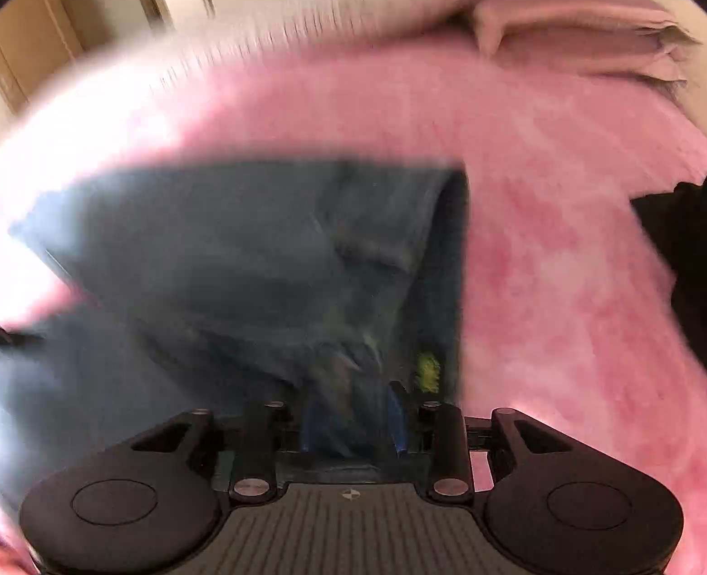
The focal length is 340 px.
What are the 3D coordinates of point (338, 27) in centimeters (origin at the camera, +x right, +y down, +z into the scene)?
(-2.5, -44.5, 45.7)

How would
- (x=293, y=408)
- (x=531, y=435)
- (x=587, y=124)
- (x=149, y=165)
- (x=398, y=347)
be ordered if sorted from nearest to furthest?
(x=531, y=435) → (x=293, y=408) → (x=398, y=347) → (x=587, y=124) → (x=149, y=165)

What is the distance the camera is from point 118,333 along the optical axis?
224 millimetres

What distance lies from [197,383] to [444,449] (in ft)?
0.57

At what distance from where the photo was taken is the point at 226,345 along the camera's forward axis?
20.4cm

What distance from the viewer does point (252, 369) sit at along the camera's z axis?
19.3cm

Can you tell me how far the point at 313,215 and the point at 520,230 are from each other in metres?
0.17

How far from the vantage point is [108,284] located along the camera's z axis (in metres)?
0.26

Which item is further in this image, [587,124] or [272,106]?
[272,106]

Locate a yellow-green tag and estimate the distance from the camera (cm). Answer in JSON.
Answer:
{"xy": [428, 373], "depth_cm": 18.5}

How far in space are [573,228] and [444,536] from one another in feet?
0.91

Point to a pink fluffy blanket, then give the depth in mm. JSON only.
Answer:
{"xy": [556, 289], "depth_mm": 214}

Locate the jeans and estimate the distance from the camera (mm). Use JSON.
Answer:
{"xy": [242, 266], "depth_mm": 243}

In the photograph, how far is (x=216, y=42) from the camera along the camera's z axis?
47.9 centimetres

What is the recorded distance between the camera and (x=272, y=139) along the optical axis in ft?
1.21

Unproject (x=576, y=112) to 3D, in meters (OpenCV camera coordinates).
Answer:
(0.296, -0.239, 0.337)

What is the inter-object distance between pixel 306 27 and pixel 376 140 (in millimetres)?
338

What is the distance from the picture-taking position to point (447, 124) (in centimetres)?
33.9

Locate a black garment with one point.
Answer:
(682, 247)

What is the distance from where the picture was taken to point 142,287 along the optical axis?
25.0 cm

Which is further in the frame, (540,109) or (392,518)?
(540,109)
